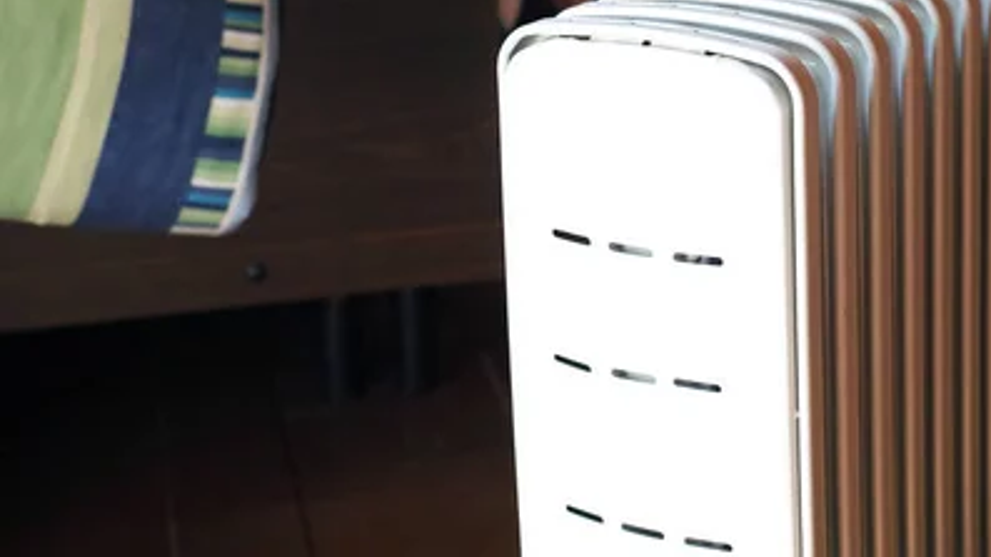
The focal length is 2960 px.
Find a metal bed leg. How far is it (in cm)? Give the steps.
Pixel: (415, 340)
Edges: (413, 288), (415, 393)
Apparent size = √((415 − 413)² + (393 − 288)²) = 105 px
Physical size ≈ 14.3 cm
Distance from the camera = focal length × physical size / apparent size = 2960 × 14.3 / 105 = 403.1 cm
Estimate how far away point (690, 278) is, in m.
2.698
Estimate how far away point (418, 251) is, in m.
3.675
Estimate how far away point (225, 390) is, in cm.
403.2
